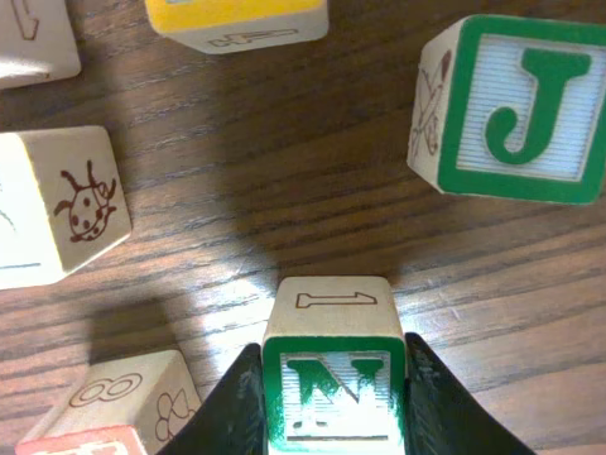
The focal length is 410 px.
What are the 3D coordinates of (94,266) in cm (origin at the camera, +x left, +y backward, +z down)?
(5.8, -11.7, 1.1)

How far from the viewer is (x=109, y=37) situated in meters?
0.10

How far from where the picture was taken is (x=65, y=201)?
0.09 metres

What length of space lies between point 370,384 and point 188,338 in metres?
0.06

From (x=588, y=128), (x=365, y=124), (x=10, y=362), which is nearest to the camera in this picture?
(x=588, y=128)

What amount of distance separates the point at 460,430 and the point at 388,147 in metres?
0.07

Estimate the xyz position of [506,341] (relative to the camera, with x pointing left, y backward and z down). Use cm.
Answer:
(-5.8, -11.4, 3.3)

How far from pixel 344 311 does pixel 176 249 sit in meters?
0.05

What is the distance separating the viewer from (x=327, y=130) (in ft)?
0.33

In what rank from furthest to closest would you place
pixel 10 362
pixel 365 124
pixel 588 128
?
pixel 10 362
pixel 365 124
pixel 588 128

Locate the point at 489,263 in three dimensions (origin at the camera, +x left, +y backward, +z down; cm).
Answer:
(-5.0, -10.8, 1.0)

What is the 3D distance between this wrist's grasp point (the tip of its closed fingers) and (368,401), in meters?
0.01

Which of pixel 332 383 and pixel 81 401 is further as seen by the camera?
pixel 81 401

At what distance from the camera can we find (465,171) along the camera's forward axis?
7.2 cm

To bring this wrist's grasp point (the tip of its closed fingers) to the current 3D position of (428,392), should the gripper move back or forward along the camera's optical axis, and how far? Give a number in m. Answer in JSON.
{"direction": "back", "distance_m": 0.026}

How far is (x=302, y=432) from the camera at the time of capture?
0.280 feet

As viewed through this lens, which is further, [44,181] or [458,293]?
[458,293]

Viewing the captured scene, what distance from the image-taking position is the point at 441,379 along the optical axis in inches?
2.79

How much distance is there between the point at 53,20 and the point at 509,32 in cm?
9.5

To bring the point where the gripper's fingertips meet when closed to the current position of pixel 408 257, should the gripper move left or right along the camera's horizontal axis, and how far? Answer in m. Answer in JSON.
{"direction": "right", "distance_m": 0.024}

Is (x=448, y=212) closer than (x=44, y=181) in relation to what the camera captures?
No

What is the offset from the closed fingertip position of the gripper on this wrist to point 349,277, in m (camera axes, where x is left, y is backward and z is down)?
(-0.008, -0.016, -0.021)

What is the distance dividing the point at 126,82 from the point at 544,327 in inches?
5.08

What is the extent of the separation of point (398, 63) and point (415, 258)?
0.05 m

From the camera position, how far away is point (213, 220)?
0.363 ft

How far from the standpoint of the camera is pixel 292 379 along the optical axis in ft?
0.27

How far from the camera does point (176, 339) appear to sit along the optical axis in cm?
12.1
